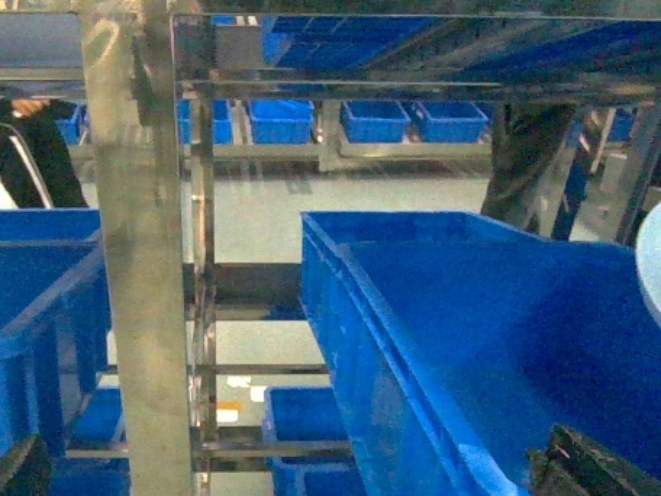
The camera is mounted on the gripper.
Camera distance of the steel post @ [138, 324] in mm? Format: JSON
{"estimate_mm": 296}
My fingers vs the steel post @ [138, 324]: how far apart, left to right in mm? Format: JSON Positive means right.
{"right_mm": -61}
